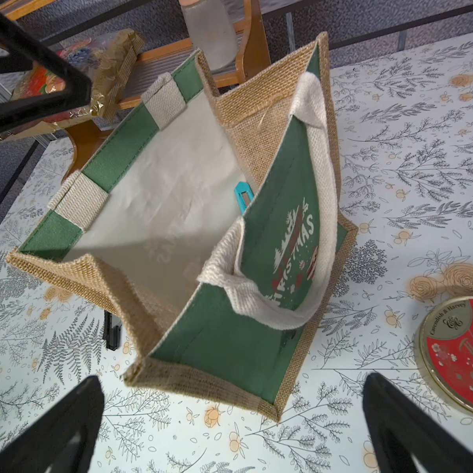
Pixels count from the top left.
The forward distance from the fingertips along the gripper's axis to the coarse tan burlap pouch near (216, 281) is 1.6 in.
